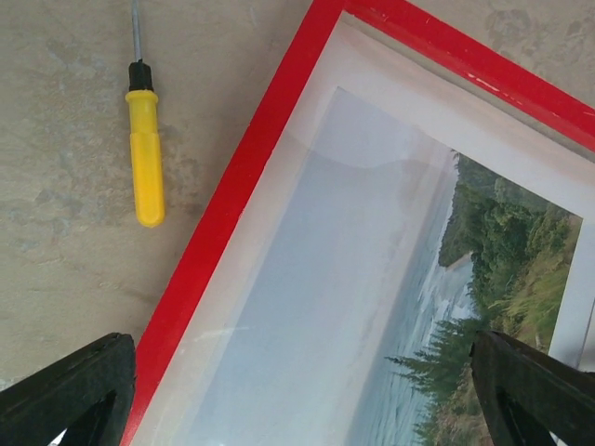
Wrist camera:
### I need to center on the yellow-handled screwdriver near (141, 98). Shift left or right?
Left

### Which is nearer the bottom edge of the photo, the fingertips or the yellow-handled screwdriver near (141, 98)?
The fingertips

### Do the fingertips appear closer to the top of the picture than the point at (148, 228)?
No

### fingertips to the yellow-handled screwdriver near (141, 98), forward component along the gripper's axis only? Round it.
Around 16 centimeters

